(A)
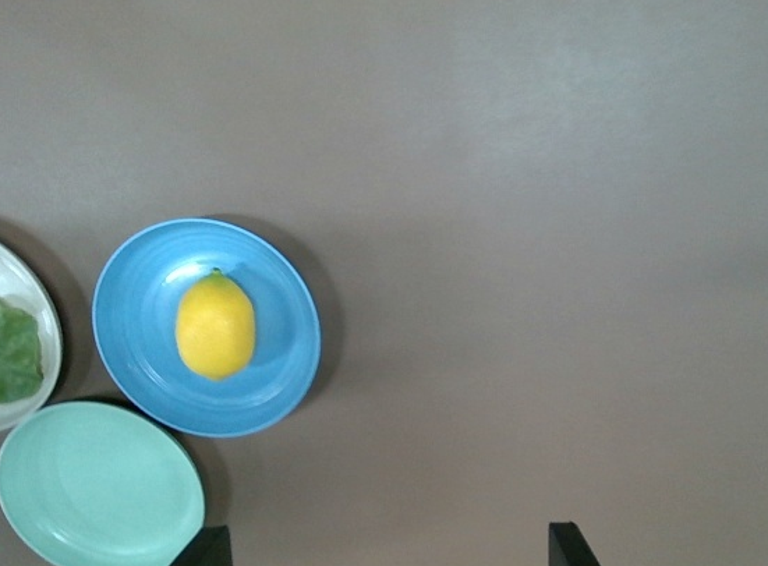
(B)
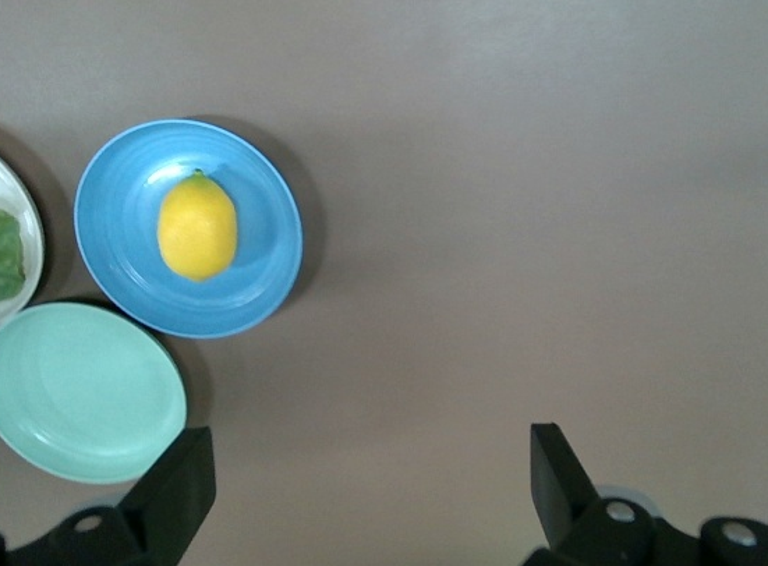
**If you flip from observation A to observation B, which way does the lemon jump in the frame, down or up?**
up

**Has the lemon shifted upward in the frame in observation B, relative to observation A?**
yes

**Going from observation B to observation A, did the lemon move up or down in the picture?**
down

